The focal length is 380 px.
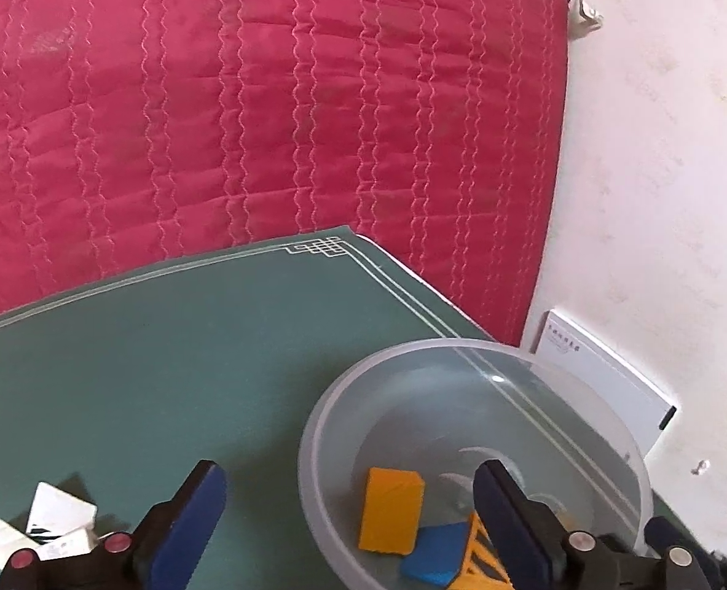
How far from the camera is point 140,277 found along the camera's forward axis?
435 mm

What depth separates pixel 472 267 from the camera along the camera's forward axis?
2.425 ft

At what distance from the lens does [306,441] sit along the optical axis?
195mm

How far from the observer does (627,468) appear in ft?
0.629

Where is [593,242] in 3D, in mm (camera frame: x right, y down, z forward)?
(507, -136, 730)

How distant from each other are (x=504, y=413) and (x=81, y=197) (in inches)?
21.30

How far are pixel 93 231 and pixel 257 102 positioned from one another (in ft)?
0.902

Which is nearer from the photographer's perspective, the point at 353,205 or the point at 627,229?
the point at 353,205

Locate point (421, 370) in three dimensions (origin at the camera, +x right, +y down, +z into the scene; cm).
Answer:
(4.3, 5.5, 27.4)

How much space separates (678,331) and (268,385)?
76.4 centimetres

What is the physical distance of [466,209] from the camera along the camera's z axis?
0.675m

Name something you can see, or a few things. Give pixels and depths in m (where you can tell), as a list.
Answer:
- orange block [390, 511]: 0.171 m
- red quilt [227, 84]: 0.419 m
- clear plastic bowl [326, 422]
- mat [135, 372]: 0.283 m

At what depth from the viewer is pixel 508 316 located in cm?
87.9

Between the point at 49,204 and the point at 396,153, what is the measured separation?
0.509 metres

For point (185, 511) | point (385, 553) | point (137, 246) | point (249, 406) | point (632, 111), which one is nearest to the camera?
point (185, 511)

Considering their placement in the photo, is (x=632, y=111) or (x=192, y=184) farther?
(x=632, y=111)

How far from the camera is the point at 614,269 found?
0.695m

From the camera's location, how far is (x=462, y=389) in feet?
0.918
